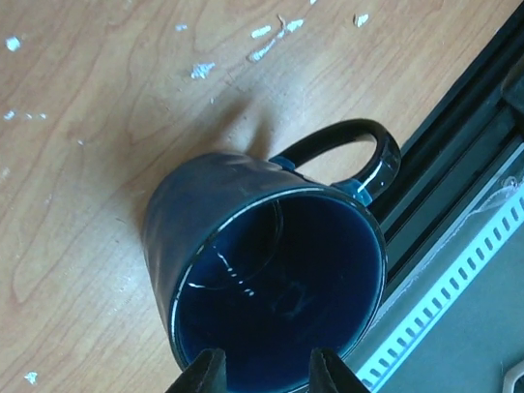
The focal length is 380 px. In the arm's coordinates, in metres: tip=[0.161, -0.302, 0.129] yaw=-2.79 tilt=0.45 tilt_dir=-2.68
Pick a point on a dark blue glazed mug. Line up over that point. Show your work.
Dark blue glazed mug: pixel (246, 281)
Spot straight below the gripper: (166, 222)
Offset right in the image ~ 0.039 m
Offset up in the image ~ -0.038 m
Image right, in the arm's axes = (cos(yaw), sin(yaw)) = (cos(-2.79), sin(-2.79)) = (-0.939, -0.344)
Image up, in the arm's axes = (-sin(yaw), cos(yaw)) = (0.344, -0.939)
Move = offset right * image right + offset up * image up = 0.039 * (-0.939, -0.344) + (-0.038) * (0.344, -0.939) = (-0.050, 0.022) m
Goal = tip + move = (0.161, -0.302) + (-0.050, 0.022) = (0.111, -0.280) m
Distance to move = sqrt((-0.050)**2 + 0.022**2) = 0.055 m
Lined up to begin with (within 0.02 m)? 0.055 >= 0.02, so no
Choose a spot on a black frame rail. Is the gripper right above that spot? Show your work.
Black frame rail: pixel (457, 127)
Spot straight below the gripper: (166, 222)
Offset right in the image ~ 0.201 m
Offset up in the image ~ 0.038 m
Image right, in the arm's axes = (cos(yaw), sin(yaw)) = (cos(-2.79), sin(-2.79)) = (-0.939, -0.344)
Image up, in the arm's axes = (-sin(yaw), cos(yaw)) = (0.344, -0.939)
Move = offset right * image right + offset up * image up = 0.201 * (-0.939, -0.344) + 0.038 * (0.344, -0.939) = (-0.176, -0.105) m
Goal = tip + move = (0.161, -0.302) + (-0.176, -0.105) = (-0.015, -0.407) m
Distance to move = sqrt((-0.176)**2 + (-0.105)**2) = 0.205 m
Lined up (within 0.02 m)? 0.205 >= 0.02, so no
